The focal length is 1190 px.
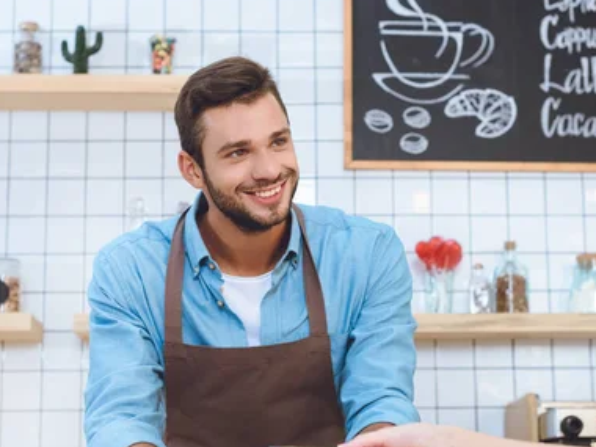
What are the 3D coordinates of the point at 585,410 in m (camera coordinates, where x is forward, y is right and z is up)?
(3.33, 0.81, -0.52)

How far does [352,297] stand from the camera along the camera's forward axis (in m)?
2.27

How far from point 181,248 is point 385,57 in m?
1.74

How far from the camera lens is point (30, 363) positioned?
3.67 meters

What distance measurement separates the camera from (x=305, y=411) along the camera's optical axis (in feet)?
7.49

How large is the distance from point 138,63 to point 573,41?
4.64 feet

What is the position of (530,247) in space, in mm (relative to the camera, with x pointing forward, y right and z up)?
(3809, 746, -75)

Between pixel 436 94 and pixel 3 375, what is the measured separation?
1.63m

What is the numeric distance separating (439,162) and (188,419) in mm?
1742

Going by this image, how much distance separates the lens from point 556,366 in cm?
375

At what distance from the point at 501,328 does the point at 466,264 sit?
0.34 metres

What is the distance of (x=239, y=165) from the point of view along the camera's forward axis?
2274 mm

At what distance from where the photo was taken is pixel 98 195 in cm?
376

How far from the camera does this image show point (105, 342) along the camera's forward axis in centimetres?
211

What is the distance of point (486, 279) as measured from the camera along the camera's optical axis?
369 centimetres

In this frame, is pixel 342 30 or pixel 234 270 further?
pixel 342 30

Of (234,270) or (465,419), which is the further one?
(465,419)

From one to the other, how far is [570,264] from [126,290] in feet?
6.58

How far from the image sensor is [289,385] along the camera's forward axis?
2249 millimetres

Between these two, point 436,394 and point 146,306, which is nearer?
point 146,306

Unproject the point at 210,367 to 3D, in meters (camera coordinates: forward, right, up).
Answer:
(2.24, -0.16, -0.27)
